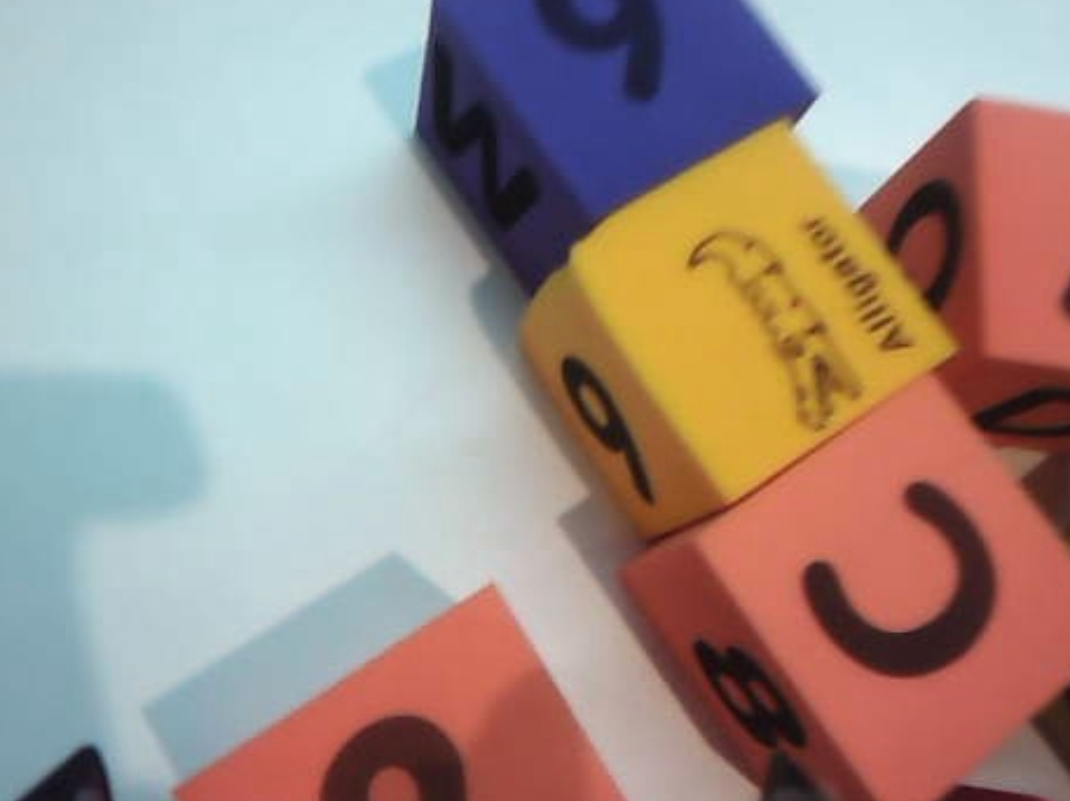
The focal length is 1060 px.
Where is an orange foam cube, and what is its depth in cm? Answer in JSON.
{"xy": [876, 614], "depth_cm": 16.0}
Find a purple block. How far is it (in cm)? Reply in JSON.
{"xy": [595, 59], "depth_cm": 18.3}
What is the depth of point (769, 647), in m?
0.156
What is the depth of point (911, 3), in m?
0.261
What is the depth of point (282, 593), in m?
0.195
